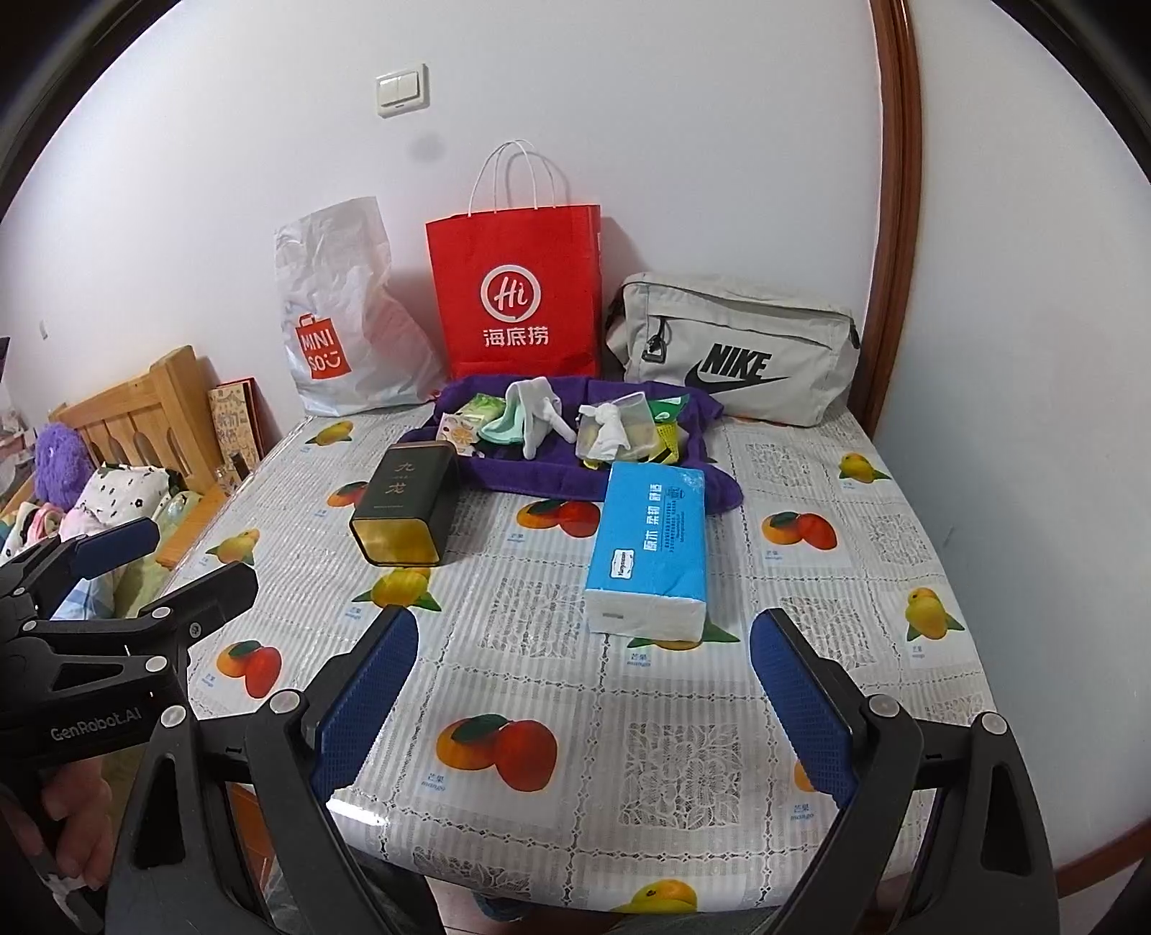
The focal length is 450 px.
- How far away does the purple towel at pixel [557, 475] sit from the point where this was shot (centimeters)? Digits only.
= 44.9
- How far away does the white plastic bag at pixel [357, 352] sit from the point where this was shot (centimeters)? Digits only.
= 53.9
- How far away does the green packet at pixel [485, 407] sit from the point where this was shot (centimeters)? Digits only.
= 57.1
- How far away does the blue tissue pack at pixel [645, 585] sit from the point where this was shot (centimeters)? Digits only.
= 30.3
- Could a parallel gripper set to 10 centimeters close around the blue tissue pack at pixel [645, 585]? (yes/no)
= yes
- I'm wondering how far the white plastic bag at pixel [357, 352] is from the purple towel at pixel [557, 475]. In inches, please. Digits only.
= 13.8
